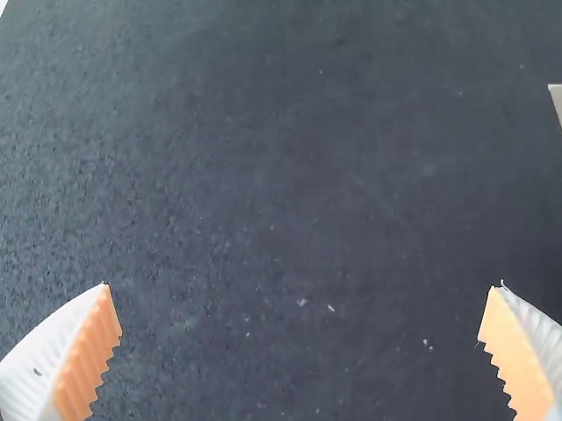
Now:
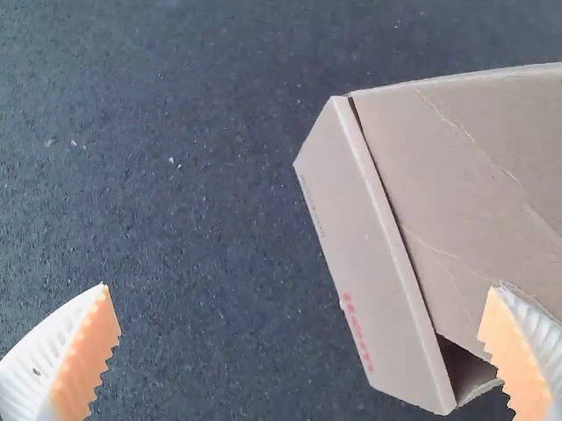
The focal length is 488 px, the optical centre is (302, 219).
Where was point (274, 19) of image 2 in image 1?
[515, 208]
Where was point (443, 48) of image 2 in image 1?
out of view
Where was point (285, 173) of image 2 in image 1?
hidden
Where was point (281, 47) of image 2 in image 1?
[519, 240]
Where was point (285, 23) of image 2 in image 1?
[524, 214]
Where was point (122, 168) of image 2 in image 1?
[378, 340]
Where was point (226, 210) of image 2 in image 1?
[463, 387]
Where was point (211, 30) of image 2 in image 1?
[463, 212]
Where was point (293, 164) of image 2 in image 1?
hidden
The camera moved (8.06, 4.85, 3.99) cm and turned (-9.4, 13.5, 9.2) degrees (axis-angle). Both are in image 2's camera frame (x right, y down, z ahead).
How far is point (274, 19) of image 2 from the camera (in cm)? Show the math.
Match in image 1: (515, 208)
Lens distortion: too large to triangulate
Depth by eye ≈ 27.5 cm
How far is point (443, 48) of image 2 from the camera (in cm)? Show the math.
Match in image 1: out of view, so can't triangulate
Depth by eye ≈ 29.4 cm
